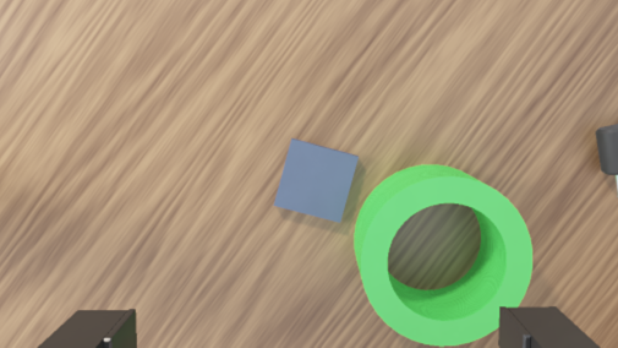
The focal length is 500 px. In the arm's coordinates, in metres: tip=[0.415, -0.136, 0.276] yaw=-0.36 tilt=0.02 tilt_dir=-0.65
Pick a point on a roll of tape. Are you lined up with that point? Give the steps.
Roll of tape: at (469, 294)
Going straight down, the gripper lands at: (313, 179)
Offset right in the image: about 0.105 m
Offset up in the image: about -0.076 m
Image right, in the arm's axes = (cos(yaw), sin(yaw)) = (cos(-0.36), sin(-0.36)) = (0.936, -0.352)
Image up, in the arm's axes = (-sin(yaw), cos(yaw)) = (0.352, 0.936)
Move = offset right * image right + offset up * image up = 0.105 * (0.936, -0.352) + (-0.076) * (0.352, 0.936) = (0.072, -0.108) m
New position = tip + move = (0.415, -0.136) + (0.072, -0.108) = (0.487, -0.244) m
Distance to move = sqrt(0.072^2 + (-0.108)^2) = 0.130 m
Lined up (within 0.02 m)? 0.130 >= 0.02, so no
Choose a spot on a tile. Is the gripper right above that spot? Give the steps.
Tile: at (316, 180)
Going straight down, the gripper lands at: (313, 179)
Offset right in the image: about 0.001 m
Offset up in the image: about -0.001 m
Image right, in the arm's axes = (cos(yaw), sin(yaw)) = (cos(-0.36), sin(-0.36)) = (0.936, -0.352)
Image up, in the arm's axes = (-sin(yaw), cos(yaw)) = (0.352, 0.936)
Move = offset right * image right + offset up * image up = 0.001 * (0.936, -0.352) + (-0.001) * (0.352, 0.936) = (0.001, -0.001) m
New position = tip + move = (0.415, -0.136) + (0.001, -0.001) = (0.416, -0.137) m
Distance to move = sqrt(0.001^2 + (-0.001)^2) = 0.001 m
Lined up (within 0.02 m)? 0.001 < 0.02, so yes
